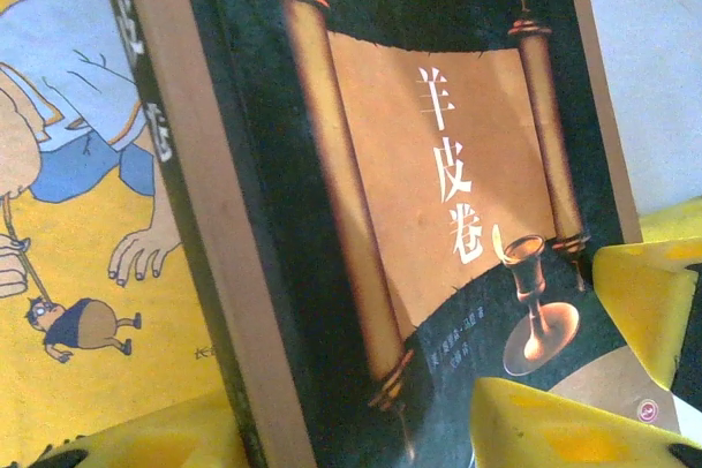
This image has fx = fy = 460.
In this camera frame, the fingers aim at the yellow book near (81, 244) once they move up.
The horizontal offset in the image from the tool tip to the yellow book near (81, 244) is 7 cm left.
The distance between the lens and the yellow book near (81, 244) is 11 cm.
The brown-black book near (438, 187) sits 5 cm from the gripper's fingertips.
